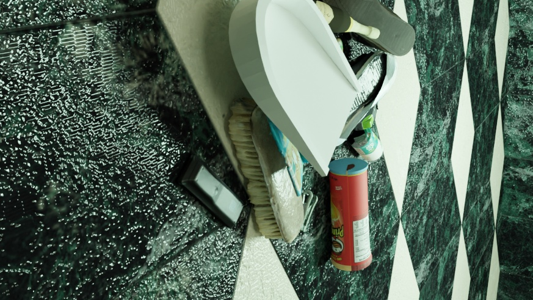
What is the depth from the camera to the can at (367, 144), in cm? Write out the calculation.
Edge pixels: (360, 134), (374, 161)
Physical size parallel to the image plane ≈ 6.6 cm
Size in pixels = √((374 − 360)² + (161 − 134)²) = 30 px
Focal length ≈ 560 px
Depth = focal length × physical size / size in pixels = 560 × 6.6 / 30 = 123.2 cm
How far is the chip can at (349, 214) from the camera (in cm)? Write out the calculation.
Edge pixels: (348, 158), (352, 271)
Physical size parallel to the image plane ≈ 23.3 cm
Size in pixels = √((352 − 348)² + (271 − 158)²) = 113 px
Depth = focal length × physical size / size in pixels = 560 × 23.3 / 113 = 115.5 cm
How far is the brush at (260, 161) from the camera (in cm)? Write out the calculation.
Edge pixels: (244, 99), (288, 242)
Physical size parallel to the image plane ≈ 24.0 cm
Size in pixels = √((288 − 244)² + (242 − 99)²) = 150 px
Depth = focal length × physical size / size in pixels = 560 × 24.0 / 150 = 89.6 cm
